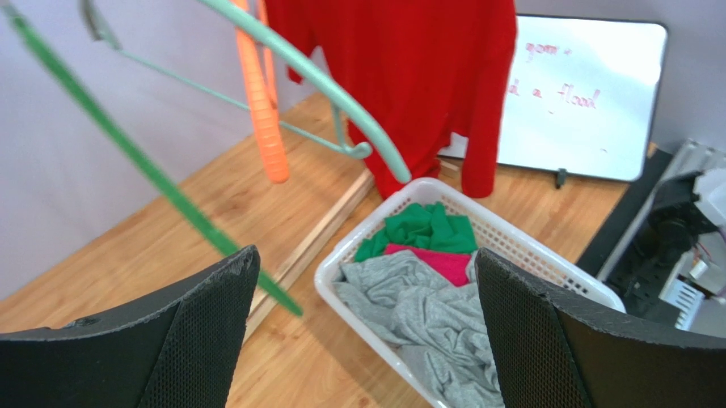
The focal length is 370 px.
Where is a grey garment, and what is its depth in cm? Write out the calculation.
Pixel: (422, 313)
Edges: (399, 252), (427, 387)
Apparent span = √((427 − 399)² + (387 − 252)²) = 138 px
Actual span ≈ 18.0 cm
Depth = focal length × actual span ÷ apparent span = 370 × 18.0 ÷ 138 = 48.3 cm
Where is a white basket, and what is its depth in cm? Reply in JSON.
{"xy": [500, 237], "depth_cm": 55.2}
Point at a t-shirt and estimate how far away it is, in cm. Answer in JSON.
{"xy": [420, 52], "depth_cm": 51.6}
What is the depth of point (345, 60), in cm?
57.7
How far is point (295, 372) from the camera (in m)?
0.542
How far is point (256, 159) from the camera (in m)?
0.811
